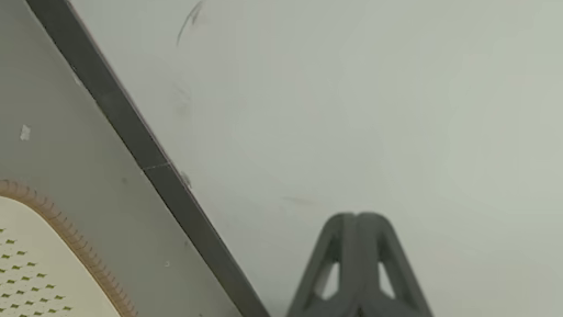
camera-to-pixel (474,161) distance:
57.8 cm
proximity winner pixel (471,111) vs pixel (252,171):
pixel (471,111)
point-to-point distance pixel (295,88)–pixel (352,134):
8.3 cm
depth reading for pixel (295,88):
57.8 cm
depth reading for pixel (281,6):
52.4 cm
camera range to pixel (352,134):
59.9 cm
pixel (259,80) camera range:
58.4 cm
